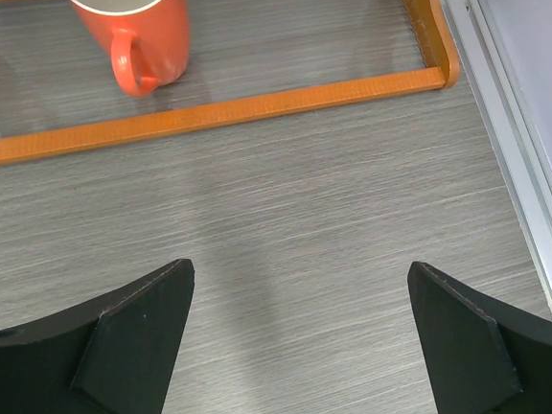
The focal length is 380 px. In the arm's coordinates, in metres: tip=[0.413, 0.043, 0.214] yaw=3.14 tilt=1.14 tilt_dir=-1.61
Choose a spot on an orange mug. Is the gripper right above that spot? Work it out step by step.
Orange mug: at (141, 30)
Where the gripper would land: (285, 299)
Offset right in the image ≈ -0.106 m
Offset up in the image ≈ 0.176 m
Image right, in the arm's axes = (cos(yaw), sin(yaw)) = (cos(3.14), sin(3.14)) = (-1.000, 0.002)
Image up, in the arm's axes = (-sin(yaw), cos(yaw)) = (-0.002, -1.000)
Move = offset right × image right + offset up × image up = -0.106 × (-1.000, 0.002) + 0.176 × (-0.002, -1.000) = (0.106, -0.176) m
Goal = tip + move = (0.413, 0.043) + (0.106, -0.176) = (0.519, -0.133) m
Distance to move = √(0.106² + (-0.176)²) = 0.205 m
Lined up (within 0.02 m)? 0.205 ≥ 0.02, so no
